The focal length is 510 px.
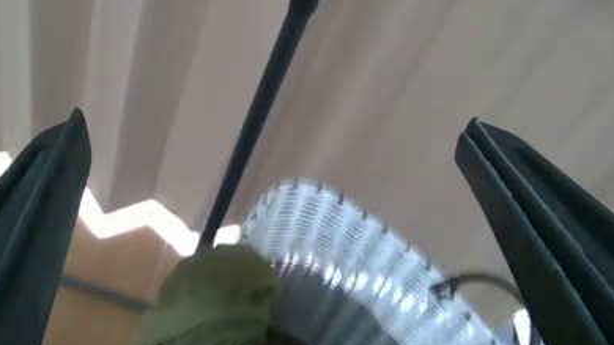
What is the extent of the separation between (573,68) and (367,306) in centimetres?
51.5

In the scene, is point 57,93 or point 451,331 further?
point 57,93

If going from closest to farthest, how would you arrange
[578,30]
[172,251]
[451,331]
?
[451,331] → [578,30] → [172,251]

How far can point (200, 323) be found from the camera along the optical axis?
1.596 ft

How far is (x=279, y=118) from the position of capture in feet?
3.071

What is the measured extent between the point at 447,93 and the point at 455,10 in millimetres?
157

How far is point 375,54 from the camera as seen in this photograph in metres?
0.851

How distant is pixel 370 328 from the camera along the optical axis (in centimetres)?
77.6

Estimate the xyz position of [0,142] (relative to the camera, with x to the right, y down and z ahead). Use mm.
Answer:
(-619, -60, 964)

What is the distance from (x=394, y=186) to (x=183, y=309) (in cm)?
64.7

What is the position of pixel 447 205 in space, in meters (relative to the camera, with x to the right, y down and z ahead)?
(0.286, 0.067, 1.094)

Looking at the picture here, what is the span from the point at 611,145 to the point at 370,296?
0.529 meters

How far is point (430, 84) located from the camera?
2.937 ft

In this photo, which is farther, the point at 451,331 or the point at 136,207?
the point at 136,207

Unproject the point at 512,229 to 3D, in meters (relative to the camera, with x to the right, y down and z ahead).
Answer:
(0.063, 0.017, 0.167)

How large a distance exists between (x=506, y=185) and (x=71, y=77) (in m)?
0.851

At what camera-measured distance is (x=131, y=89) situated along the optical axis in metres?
0.886

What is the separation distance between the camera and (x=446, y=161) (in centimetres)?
101.5

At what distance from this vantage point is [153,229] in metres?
1.049

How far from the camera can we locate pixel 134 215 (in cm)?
105.4

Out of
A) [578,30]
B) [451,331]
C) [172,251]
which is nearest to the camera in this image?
[451,331]

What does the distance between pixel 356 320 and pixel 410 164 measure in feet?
1.184
